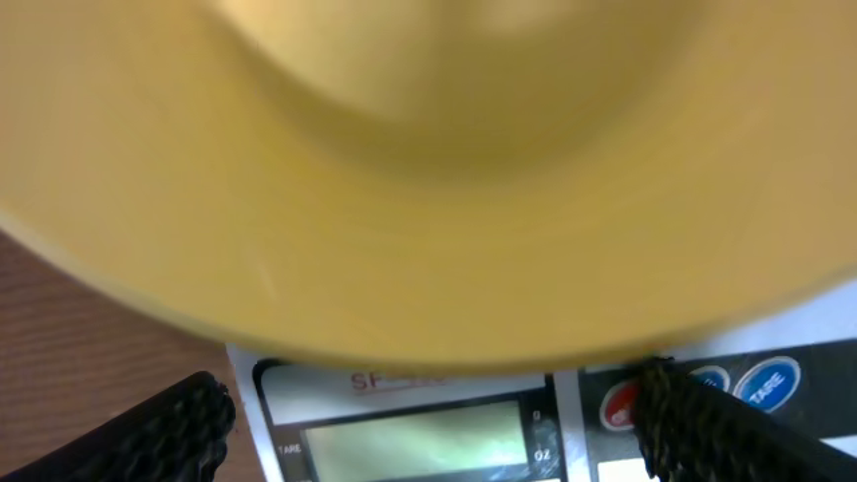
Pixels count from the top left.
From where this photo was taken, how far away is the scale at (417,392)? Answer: 100 millimeters or so.
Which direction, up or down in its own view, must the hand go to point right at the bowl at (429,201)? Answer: Shift up, then it points at the bowl at (429,201).
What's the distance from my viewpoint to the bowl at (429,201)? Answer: The camera is 66 millimeters from the bowl at (429,201).
